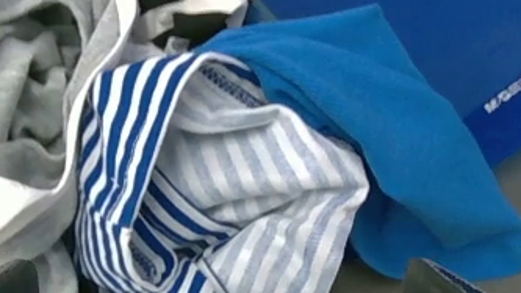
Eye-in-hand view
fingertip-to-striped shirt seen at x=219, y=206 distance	9.4 cm
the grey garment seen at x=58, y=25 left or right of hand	left
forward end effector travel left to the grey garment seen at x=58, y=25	14.0 cm
